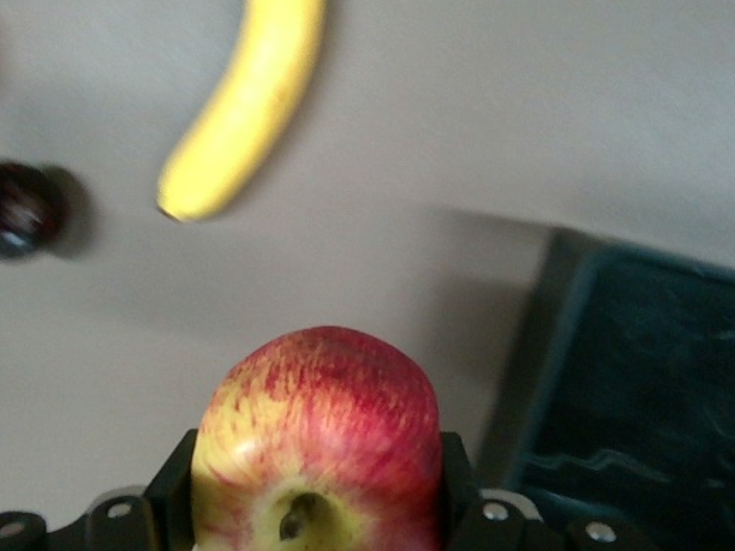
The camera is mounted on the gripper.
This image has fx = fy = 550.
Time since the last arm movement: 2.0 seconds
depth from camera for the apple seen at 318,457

12.2 cm.

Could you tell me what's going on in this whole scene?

A black gripper is holding a red and yellow apple over a pale grey surface. A banana lies near the top, and a dark, shiny round object sits at the left edge. A dark, open tray or bin is at the lower right.

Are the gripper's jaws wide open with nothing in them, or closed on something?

Closed on an apple.

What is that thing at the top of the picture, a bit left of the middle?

It's a yellow banana, partly cut off by the top edge.

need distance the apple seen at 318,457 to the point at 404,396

2.7 cm.

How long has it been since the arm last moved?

2.0 seconds

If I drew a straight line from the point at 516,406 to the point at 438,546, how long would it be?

17.8 cm.

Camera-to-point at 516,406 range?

29.6 cm.

